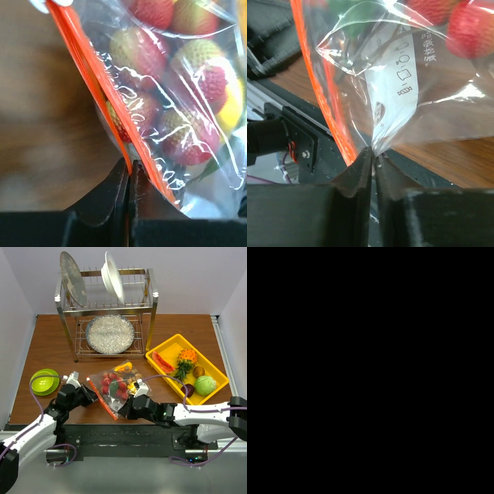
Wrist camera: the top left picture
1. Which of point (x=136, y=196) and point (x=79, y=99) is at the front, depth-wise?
Point (x=136, y=196)
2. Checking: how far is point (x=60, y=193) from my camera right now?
Approx. 18.4 cm
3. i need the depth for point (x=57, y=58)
Approx. 17.3 cm
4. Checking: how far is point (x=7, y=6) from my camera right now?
Approx. 14.8 cm
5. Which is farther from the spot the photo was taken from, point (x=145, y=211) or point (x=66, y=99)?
Point (x=66, y=99)
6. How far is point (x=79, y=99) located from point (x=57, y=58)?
Approx. 3.3 cm
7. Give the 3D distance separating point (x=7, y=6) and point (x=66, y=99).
Approx. 6.5 cm
